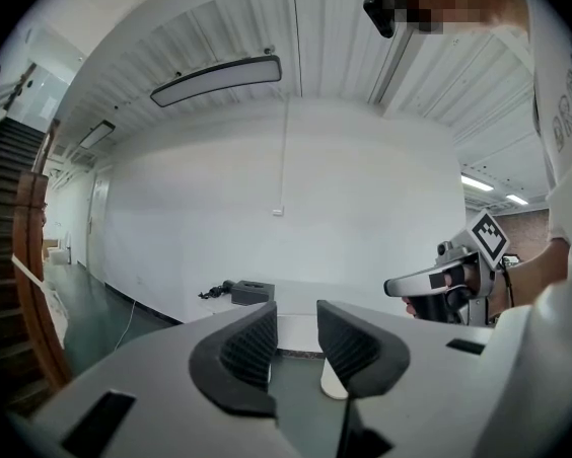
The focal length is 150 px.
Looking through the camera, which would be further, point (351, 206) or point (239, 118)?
point (239, 118)

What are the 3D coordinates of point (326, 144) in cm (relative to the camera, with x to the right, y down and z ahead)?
(36.0, -77.6, 126.1)

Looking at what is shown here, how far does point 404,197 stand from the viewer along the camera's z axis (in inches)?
45.05

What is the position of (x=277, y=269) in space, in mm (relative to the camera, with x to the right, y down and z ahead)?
(-74, 338, 1264)

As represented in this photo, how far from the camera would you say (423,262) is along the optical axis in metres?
1.09

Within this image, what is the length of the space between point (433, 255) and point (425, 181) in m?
0.72

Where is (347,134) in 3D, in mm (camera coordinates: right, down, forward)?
(570, -899, 1239)

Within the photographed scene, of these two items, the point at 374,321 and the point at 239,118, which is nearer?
the point at 374,321

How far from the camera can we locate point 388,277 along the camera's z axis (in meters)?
1.13

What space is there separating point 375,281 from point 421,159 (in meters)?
1.29

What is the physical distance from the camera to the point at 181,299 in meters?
1.39

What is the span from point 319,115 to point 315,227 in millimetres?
1125

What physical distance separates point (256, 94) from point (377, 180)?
5.098 feet

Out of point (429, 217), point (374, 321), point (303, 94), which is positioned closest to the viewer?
point (374, 321)

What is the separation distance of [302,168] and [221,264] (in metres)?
1.13

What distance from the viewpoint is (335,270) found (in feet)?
3.94

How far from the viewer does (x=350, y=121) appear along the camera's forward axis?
1241 mm

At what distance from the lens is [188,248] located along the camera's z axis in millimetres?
1396

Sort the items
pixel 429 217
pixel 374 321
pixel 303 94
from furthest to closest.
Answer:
pixel 303 94
pixel 429 217
pixel 374 321

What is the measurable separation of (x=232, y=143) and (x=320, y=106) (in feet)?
3.19

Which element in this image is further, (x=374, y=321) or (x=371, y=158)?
(x=371, y=158)

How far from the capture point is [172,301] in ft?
4.61

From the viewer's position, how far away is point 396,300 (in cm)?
110.8
